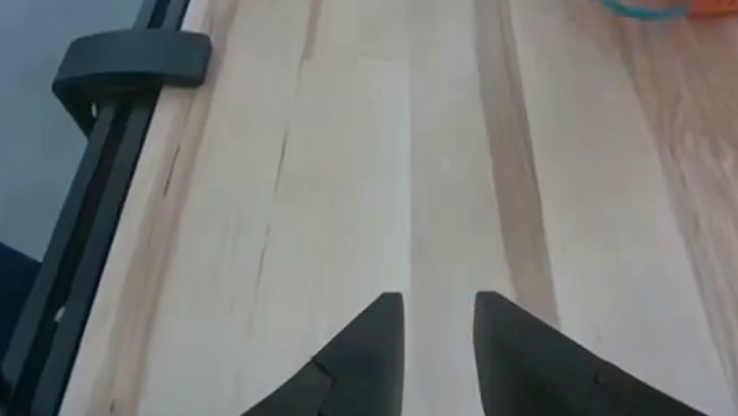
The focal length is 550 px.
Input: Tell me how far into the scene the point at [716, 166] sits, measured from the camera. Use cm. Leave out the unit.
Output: 18.7
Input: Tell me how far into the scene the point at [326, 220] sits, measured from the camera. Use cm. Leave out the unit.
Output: 18.4
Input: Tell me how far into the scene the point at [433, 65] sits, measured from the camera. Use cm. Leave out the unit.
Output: 22.1
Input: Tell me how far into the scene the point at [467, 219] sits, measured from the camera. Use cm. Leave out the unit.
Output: 18.1
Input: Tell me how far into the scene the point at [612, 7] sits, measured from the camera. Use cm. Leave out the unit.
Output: 23.5
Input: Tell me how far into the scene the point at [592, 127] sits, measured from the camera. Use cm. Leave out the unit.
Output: 19.9
